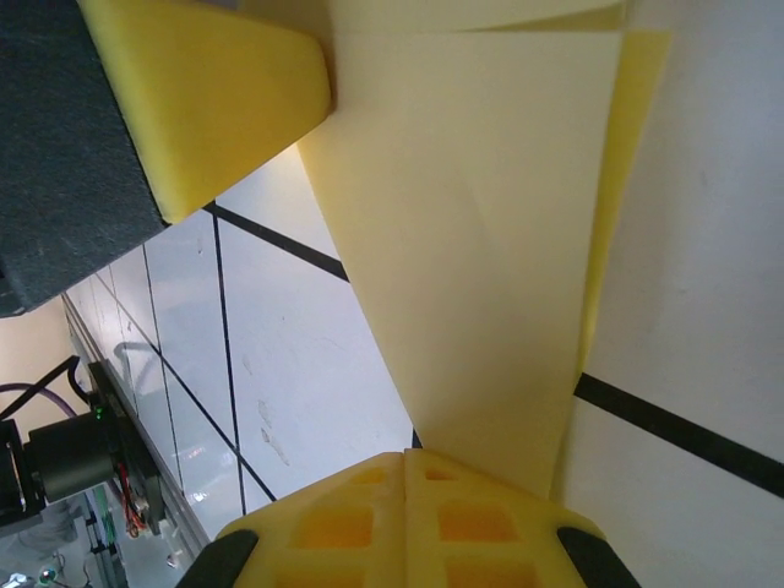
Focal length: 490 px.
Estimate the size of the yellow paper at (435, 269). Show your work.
Physical span ≈ 7.0 cm
Edges: (414, 423), (468, 35)
Span in pixels = √((468 - 414)² + (423 - 35)²) = 392 px
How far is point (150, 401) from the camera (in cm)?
31.9
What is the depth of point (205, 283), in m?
0.18
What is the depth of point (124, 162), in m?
0.07
